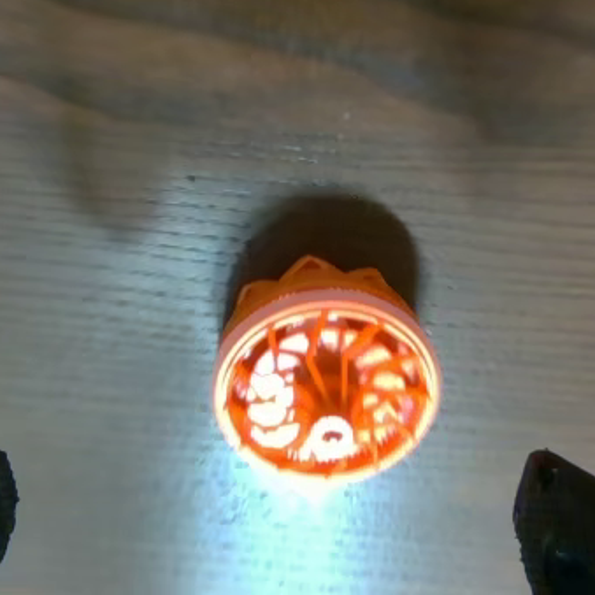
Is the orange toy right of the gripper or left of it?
Right.

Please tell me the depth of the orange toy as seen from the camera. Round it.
12 cm.

